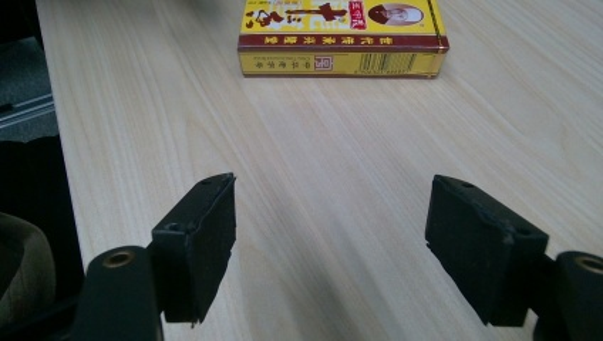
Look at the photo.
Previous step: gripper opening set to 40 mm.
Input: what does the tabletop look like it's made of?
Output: Wood or wood-grain laminate
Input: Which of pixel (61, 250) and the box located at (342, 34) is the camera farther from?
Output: Pixel (61, 250)
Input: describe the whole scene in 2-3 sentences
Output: The camera looks down at a light wood-grain tabletop, with a black gripper finger at each lower side of the view. A yellow and maroon box with Chinese characters, a portrait and a barcode is at the top, partly cut off by the frame. Off the table's left edge it's mostly dark.
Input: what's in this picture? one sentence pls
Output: A yellow and maroon box with Chinese text sits on a light wood-grain table, with two black gripper fingers in the foreground.
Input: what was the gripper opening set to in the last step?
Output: It was set to 40 mm.
